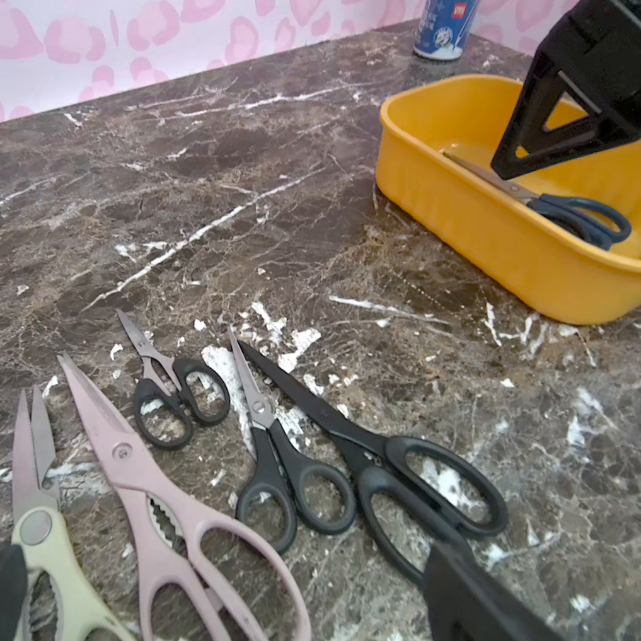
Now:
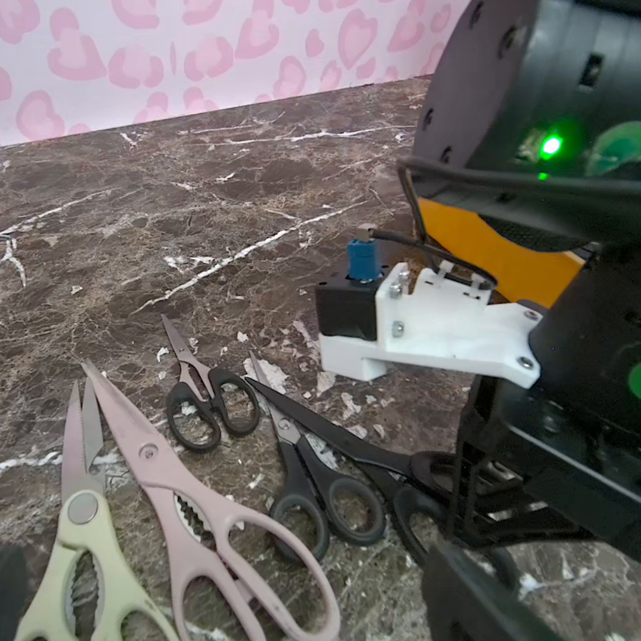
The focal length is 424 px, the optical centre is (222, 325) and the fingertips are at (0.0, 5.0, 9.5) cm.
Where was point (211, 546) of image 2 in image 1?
[182, 549]
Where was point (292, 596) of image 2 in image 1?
[258, 595]
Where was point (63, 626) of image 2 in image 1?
out of view
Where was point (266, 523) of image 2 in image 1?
[226, 523]
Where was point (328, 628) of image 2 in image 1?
[299, 633]
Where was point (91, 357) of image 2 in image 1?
[40, 361]
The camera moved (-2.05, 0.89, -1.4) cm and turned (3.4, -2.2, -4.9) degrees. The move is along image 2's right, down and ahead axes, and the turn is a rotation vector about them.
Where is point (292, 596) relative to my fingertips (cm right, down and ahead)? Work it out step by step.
Match in image 1: (258, 595)
Lens distortion: small
With the camera's turn undone = (258, 595) rotated by (-3.4, 2.2, 4.9) degrees = (251, 636)
Disparity in x = 251 − 292 = -41 px
Pixels from centre = 251 − 222 = 29 px
Depth = (focal length × move right − pixels from centre × move ahead) ÷ disparity = (424 × (-2.05) − 29 × (-1.4)) ÷ (-41) = (-869.2 − (-40.6)) ÷ (-41) = -828.6 ÷ (-41) = 20.2 cm
Right of the camera ≈ 3.4 cm
Down from the camera ≈ 12.1 cm
From the fingertips = (right, down, depth) − fingertips = (3.4, 12.1, 20.2) − (0.0, 5.0, 9.5) = (3.4, 7.1, 10.7) cm
Would closing now pinch that exact spot? no
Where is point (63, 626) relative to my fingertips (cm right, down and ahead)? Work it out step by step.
Match in image 1: out of view, so can't triangulate
Depth ≈ 18.9 cm
Right of the camera ≈ -7.1 cm
Down from the camera ≈ 12.6 cm
From the fingertips = (right, down, depth) − fingertips = (-7.1, 12.6, 18.9) − (0.0, 5.0, 9.5) = (-7.1, 7.6, 9.4) cm
Would closing now pinch that exact spot? no
